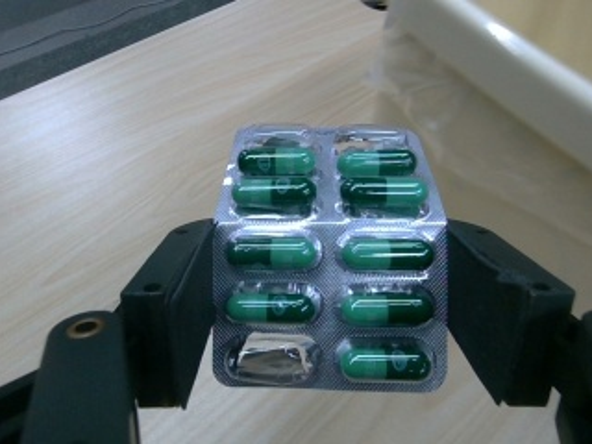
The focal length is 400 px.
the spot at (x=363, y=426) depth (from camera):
0.201 m.
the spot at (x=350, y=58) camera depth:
0.348 m.
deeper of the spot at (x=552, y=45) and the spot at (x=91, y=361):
The spot at (x=552, y=45).
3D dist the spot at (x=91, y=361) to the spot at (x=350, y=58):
0.341 m.
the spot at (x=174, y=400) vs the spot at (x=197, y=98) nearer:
The spot at (x=174, y=400).
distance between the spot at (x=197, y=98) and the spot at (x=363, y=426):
0.255 m.
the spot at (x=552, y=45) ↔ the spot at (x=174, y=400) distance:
0.283 m.
